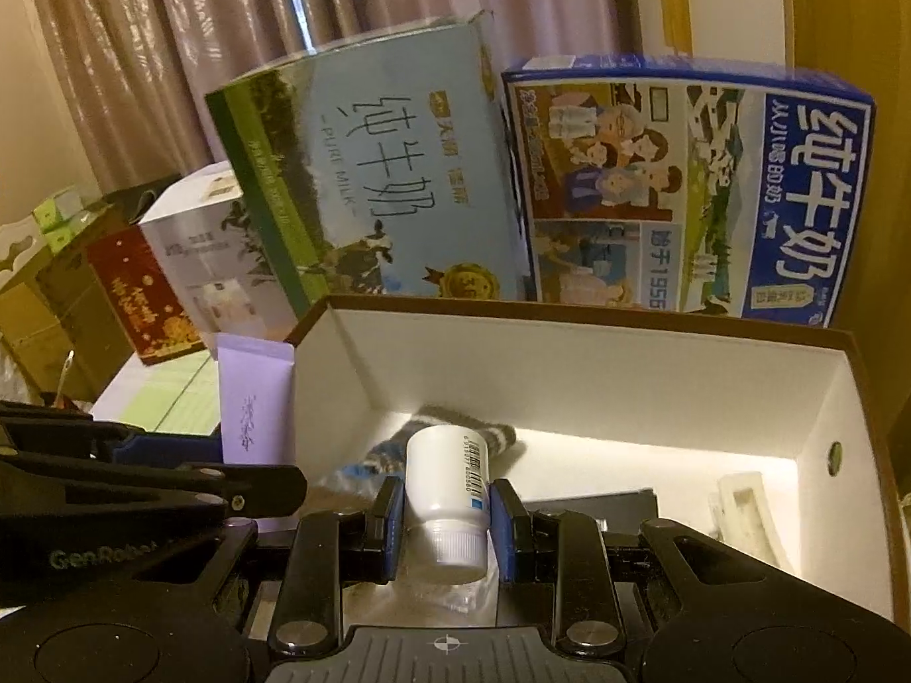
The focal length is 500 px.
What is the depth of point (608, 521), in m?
0.222
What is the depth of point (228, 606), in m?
0.065
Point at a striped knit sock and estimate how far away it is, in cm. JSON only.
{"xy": [500, 436], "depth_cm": 32.8}
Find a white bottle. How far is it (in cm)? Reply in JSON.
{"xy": [447, 489], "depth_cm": 13.0}
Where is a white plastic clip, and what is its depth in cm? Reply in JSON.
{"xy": [745, 509], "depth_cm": 25.0}
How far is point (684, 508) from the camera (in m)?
0.287
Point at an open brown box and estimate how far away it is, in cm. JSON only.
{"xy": [845, 403], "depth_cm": 20.9}
